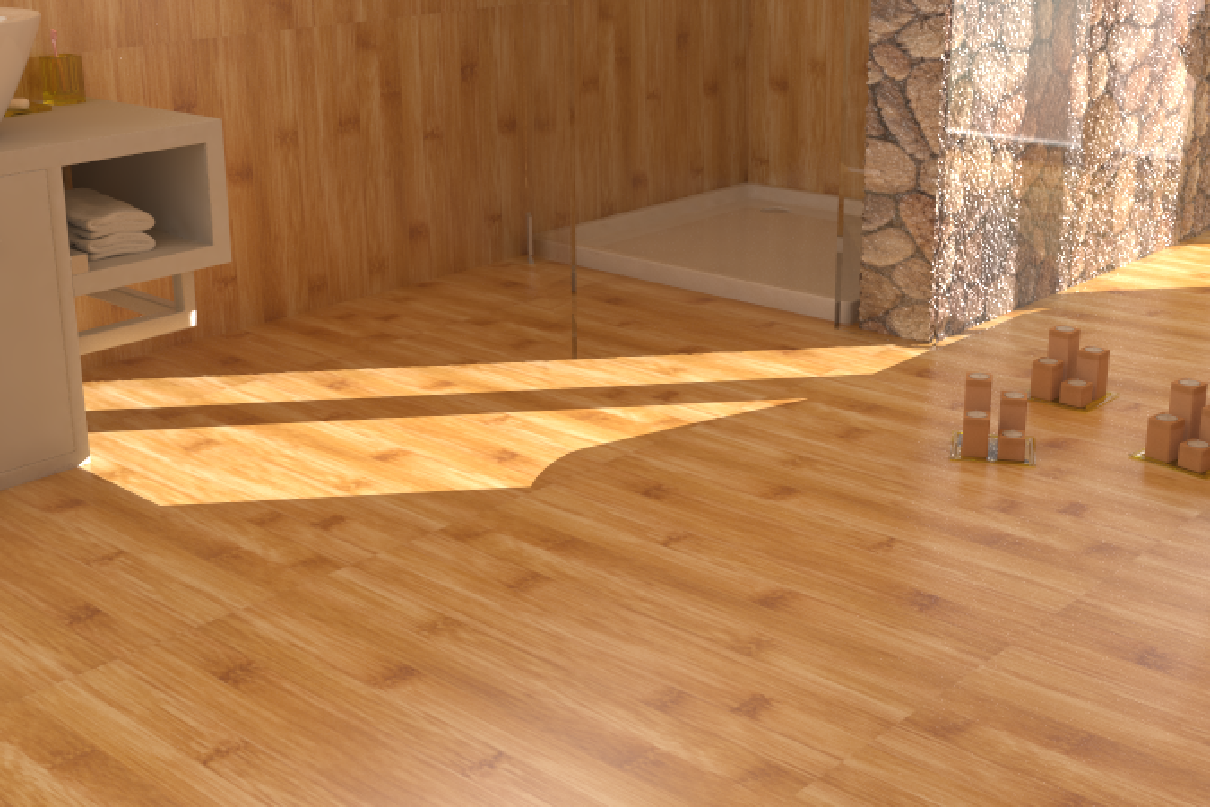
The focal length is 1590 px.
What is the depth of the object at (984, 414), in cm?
275.2
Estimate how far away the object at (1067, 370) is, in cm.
300.9
